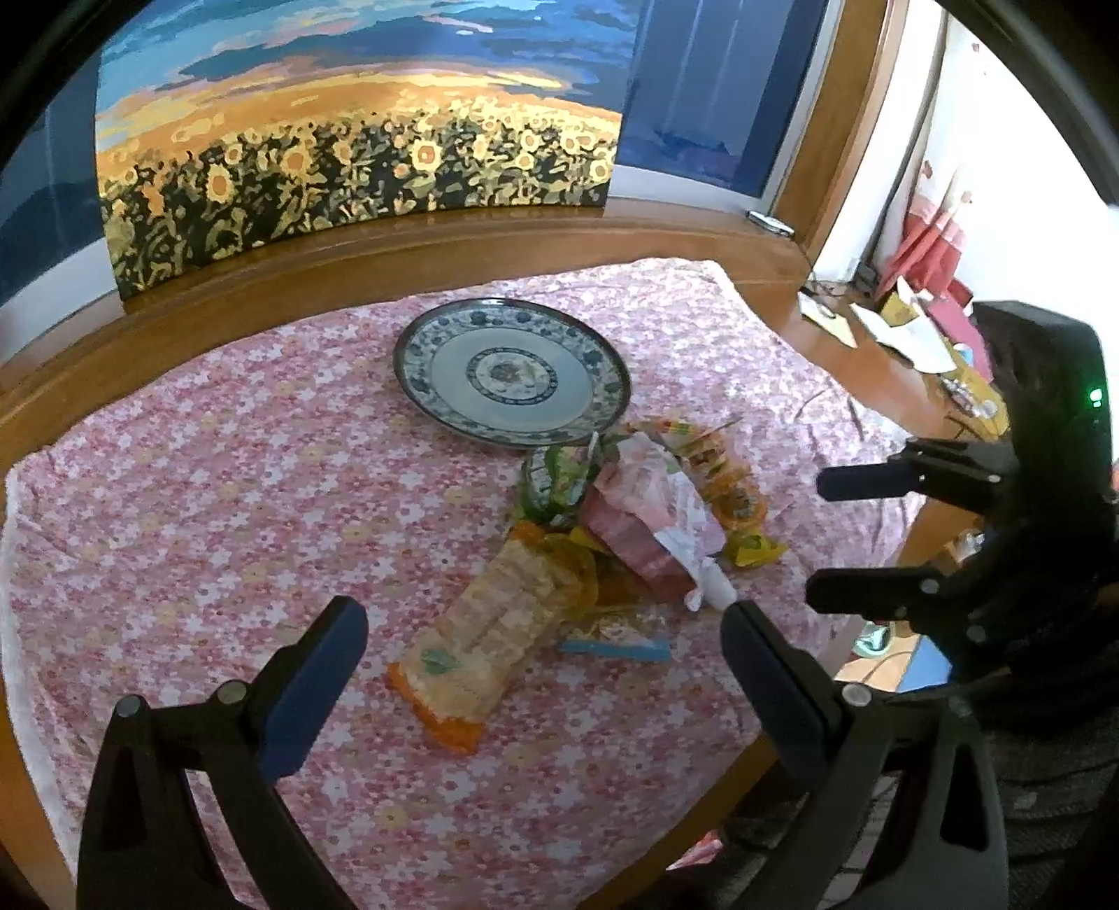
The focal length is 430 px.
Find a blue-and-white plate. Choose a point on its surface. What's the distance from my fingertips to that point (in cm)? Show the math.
Where the fingertips would meet: pixel (539, 588), depth ~ 13.1 cm
Blue-and-white plate: pixel (518, 374), depth ~ 31.6 cm
Ahead = object depth - fingertip depth = 31.6 - 13.1 = 18.5 cm
Right of the fingertips ~ -1.6 cm
Down from the fingertips ~ -11.2 cm
Straight-line distance = sqrt(ahead**2 + right**2 + down**2) = sqrt(18.5**2 + (-1.6)**2 + (-11.2)**2) = 21.7 cm
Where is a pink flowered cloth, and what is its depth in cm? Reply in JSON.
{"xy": [184, 532], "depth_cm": 18.3}
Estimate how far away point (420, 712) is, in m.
0.154
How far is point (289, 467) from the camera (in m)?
0.226
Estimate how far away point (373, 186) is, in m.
0.271
